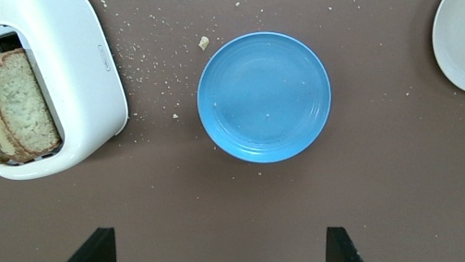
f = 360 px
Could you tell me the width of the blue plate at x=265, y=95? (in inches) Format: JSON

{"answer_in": 7.7}

